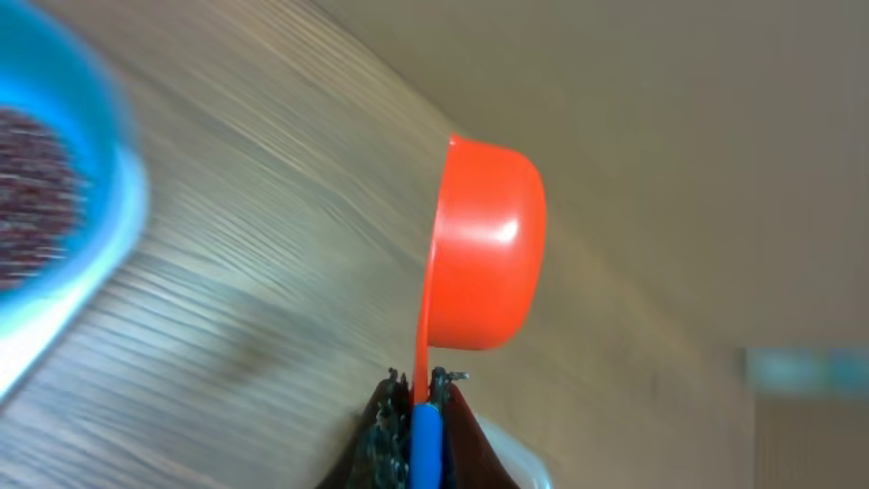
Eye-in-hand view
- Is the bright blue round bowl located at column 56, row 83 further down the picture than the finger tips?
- No.
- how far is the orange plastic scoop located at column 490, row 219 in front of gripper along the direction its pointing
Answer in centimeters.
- 3.6 cm ahead.
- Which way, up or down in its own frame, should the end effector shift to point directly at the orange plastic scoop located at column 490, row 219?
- Go up.
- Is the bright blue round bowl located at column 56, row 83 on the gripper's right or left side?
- I'd say left.
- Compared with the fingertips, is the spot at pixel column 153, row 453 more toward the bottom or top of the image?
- The spot at pixel column 153, row 453 is closer to the bottom edge than the fingertips.
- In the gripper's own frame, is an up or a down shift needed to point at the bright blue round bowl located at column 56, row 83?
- You'd move up.
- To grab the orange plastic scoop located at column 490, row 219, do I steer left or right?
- That's right.
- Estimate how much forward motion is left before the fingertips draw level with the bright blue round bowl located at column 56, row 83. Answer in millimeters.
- That'd be 174 mm.
